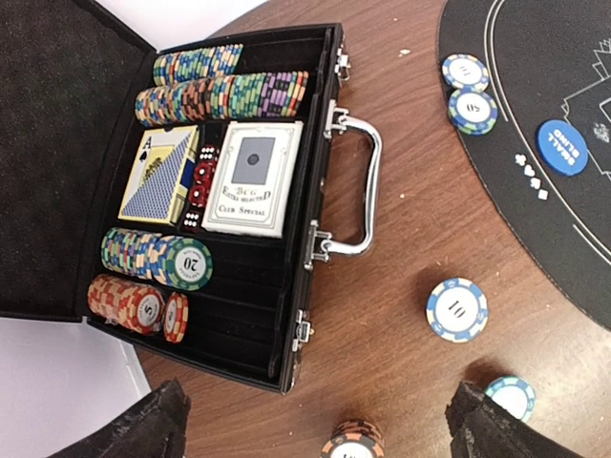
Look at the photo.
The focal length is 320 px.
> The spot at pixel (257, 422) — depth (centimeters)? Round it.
About 22 centimeters from the camera.
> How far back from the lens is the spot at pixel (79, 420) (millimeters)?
It's about 200 millimeters away.
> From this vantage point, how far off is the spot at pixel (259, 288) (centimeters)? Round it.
Maybe 23 centimeters.
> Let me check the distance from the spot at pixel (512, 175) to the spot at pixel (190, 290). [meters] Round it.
Roughly 0.26 meters in a straight line.
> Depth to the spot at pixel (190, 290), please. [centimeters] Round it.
I'd estimate 23 centimeters.
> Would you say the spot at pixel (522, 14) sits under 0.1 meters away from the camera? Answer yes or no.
no
